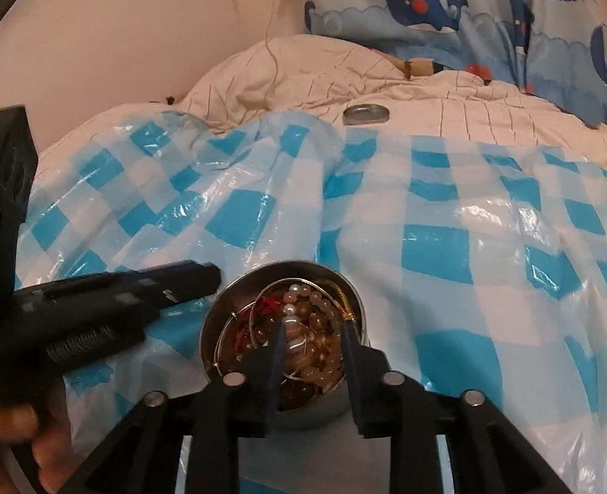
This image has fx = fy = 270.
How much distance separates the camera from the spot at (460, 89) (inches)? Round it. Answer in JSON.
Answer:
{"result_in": 20}
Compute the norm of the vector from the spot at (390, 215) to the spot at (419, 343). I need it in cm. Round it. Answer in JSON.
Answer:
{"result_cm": 12}
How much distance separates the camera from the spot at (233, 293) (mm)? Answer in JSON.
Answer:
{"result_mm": 166}
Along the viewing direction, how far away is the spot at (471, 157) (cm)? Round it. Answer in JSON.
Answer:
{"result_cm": 31}
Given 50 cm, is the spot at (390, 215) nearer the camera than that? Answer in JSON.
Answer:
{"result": true}
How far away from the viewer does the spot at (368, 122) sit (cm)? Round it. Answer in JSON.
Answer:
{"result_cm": 48}
